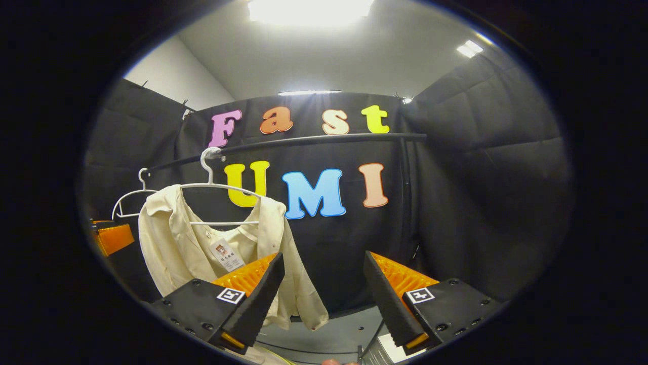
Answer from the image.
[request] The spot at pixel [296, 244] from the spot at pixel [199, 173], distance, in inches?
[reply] ~32.5 in
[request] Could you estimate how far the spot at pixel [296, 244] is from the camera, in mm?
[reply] It's roughly 883 mm from the lens.
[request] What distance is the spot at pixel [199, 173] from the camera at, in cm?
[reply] About 83.3 cm.
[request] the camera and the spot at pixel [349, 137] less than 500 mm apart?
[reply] Yes
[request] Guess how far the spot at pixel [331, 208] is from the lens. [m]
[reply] Close to 0.918 m.
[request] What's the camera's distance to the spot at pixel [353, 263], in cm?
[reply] It's 92.4 cm away.
